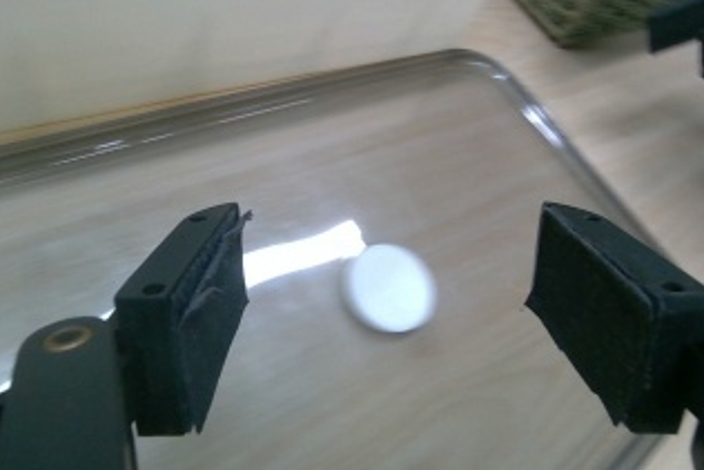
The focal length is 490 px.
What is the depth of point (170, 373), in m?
0.07
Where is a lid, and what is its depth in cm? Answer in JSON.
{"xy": [206, 194], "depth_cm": 18.4}
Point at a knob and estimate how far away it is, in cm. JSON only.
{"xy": [388, 286], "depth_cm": 18.4}
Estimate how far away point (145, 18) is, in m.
0.15
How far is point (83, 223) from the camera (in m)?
0.16
